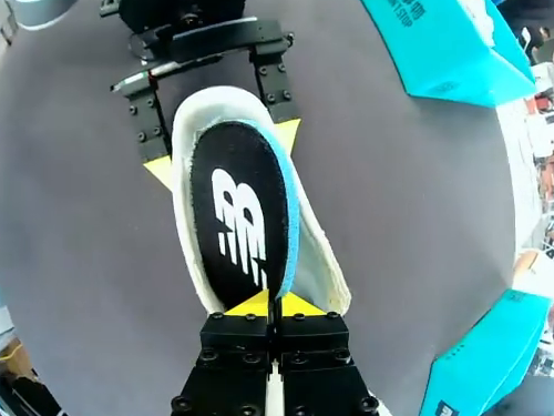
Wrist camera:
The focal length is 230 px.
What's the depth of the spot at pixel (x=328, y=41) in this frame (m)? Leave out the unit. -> 0.225
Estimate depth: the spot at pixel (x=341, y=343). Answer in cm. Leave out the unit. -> 7.4
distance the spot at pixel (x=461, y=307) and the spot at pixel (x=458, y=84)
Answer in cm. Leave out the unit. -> 33.9
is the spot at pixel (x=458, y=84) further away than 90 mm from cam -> yes
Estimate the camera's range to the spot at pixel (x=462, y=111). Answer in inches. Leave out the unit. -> 10.8
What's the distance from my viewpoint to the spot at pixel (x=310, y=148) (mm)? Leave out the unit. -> 220
